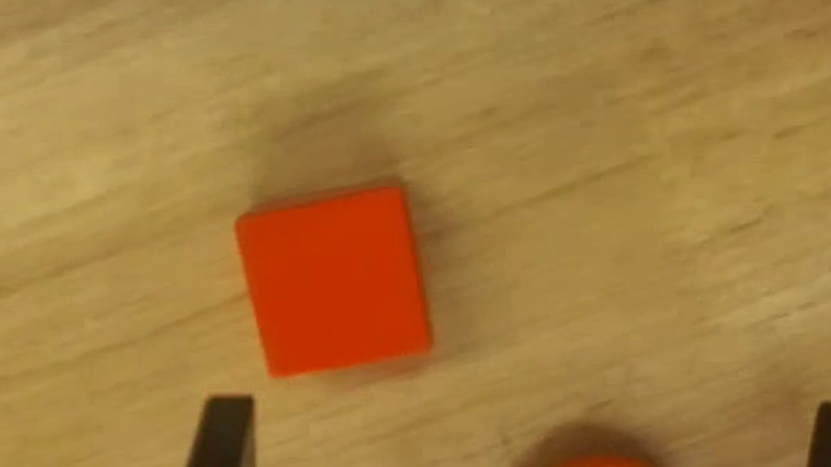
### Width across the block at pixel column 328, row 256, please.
About 1.3in, judging by the image.

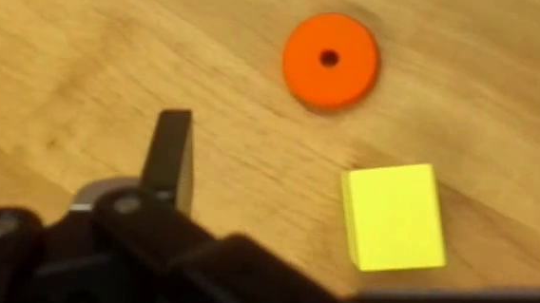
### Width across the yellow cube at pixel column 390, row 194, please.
About 1.2in, judging by the image.

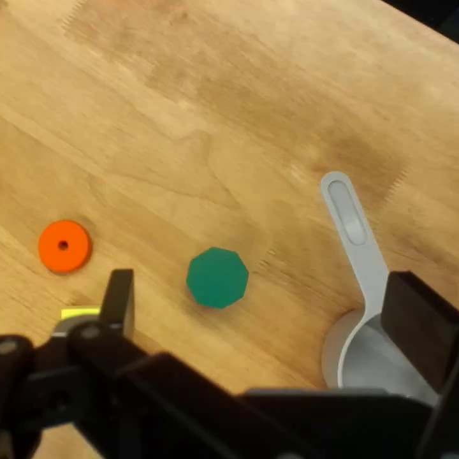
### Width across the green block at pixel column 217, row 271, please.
About 1.5in, judging by the image.

